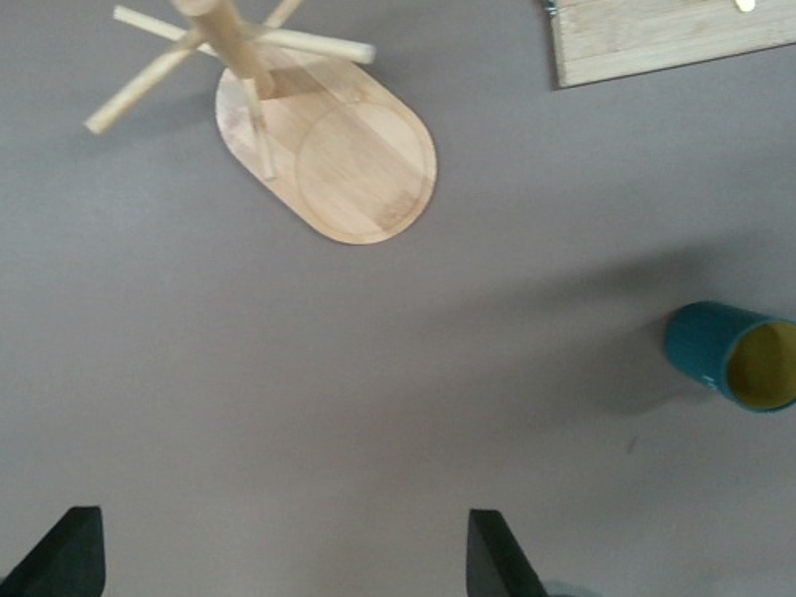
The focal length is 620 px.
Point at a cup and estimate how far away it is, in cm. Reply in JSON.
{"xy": [756, 359], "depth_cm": 56.3}
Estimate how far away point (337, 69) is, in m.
0.55
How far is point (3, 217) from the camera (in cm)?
58.9
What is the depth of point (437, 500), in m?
0.64
